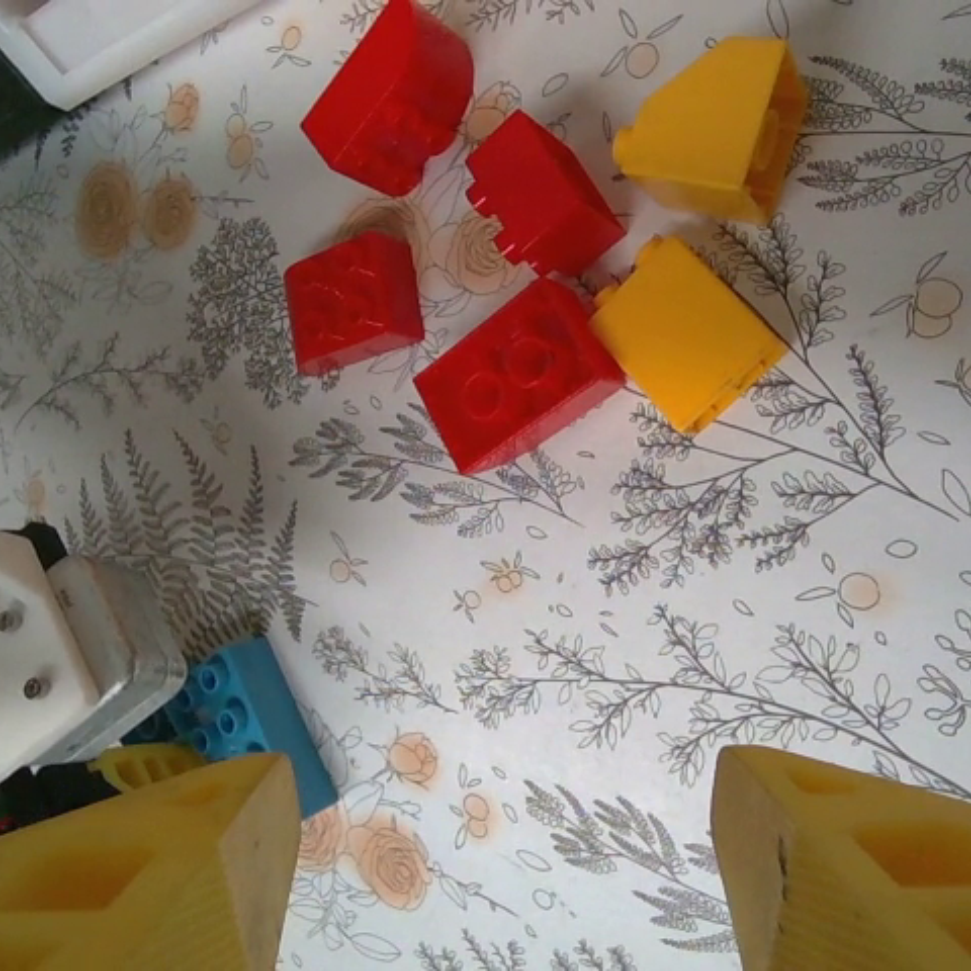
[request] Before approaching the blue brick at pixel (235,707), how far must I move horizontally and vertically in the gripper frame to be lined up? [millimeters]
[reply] left: 88 mm, down: 110 mm
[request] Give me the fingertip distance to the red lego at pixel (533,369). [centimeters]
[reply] 12.8 cm
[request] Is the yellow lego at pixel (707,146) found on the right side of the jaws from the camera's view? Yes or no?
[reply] yes
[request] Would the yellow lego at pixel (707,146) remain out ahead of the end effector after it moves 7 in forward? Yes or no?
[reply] no
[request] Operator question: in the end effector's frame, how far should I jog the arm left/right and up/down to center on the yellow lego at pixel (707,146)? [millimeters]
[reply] right: 46 mm, up: 66 mm
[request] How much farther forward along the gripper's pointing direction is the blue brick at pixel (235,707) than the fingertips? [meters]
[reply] 0.142 m
